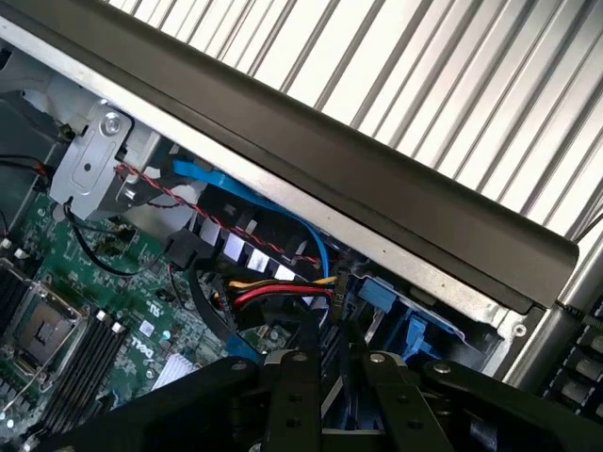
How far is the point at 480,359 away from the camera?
0.16 metres

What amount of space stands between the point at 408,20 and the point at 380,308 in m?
0.30

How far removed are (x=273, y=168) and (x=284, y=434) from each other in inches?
4.97

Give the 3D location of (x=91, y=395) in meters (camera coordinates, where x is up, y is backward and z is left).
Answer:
(-0.163, -0.361, 0.206)

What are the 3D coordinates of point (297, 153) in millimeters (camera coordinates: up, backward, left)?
(35, -172, 2)

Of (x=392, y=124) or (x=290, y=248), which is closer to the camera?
(x=290, y=248)

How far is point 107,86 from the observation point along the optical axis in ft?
0.66

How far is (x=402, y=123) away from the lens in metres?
0.34

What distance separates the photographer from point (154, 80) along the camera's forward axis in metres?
0.19

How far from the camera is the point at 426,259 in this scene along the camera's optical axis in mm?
159

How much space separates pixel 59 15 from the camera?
21.0 centimetres

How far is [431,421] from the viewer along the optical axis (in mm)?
75

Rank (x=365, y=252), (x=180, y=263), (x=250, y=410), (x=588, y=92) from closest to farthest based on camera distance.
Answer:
(x=250, y=410) → (x=365, y=252) → (x=180, y=263) → (x=588, y=92)

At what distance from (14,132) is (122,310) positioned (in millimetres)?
192

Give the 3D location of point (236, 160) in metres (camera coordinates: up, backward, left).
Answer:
(0.034, -0.180, 0.032)

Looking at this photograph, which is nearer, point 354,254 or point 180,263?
point 354,254

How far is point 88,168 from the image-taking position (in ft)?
0.93

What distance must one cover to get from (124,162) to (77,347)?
21.2cm

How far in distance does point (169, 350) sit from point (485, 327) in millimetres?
288

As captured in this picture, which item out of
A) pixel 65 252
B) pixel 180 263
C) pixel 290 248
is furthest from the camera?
pixel 65 252

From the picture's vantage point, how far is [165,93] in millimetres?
191

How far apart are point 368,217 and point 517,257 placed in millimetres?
62

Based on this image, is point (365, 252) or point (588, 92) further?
point (588, 92)
